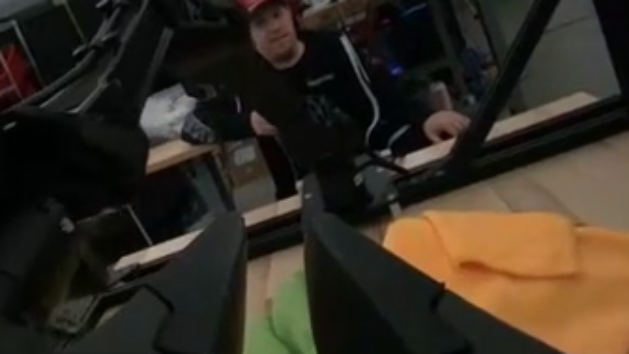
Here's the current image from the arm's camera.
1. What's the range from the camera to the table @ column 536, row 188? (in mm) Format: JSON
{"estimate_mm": 698}
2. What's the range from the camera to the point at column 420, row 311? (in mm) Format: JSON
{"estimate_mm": 71}
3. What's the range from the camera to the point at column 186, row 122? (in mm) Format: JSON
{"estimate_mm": 2221}
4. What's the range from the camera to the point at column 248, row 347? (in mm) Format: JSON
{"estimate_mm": 512}
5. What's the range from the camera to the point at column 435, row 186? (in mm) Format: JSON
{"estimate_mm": 779}
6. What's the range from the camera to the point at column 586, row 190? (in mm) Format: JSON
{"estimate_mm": 657}
